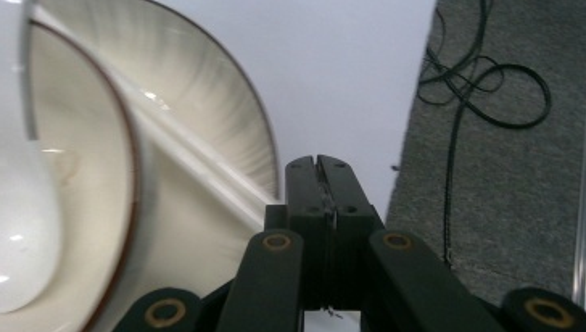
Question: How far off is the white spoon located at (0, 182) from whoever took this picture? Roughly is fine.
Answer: Around 0.12 meters.

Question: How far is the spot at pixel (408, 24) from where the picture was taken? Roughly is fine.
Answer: Roughly 0.20 meters from the viewpoint.

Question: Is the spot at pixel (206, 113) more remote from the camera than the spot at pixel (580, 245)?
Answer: No.

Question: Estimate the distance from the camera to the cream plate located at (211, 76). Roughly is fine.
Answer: Maybe 0.16 meters.

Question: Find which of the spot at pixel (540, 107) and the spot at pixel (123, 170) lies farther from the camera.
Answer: My answer is the spot at pixel (540, 107).

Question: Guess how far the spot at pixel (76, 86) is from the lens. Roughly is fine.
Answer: I'd estimate 0.12 meters.

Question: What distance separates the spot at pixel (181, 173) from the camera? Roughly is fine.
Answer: About 0.16 meters.

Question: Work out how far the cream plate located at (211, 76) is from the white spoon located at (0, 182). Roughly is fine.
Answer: About 0.09 meters, straight-line.

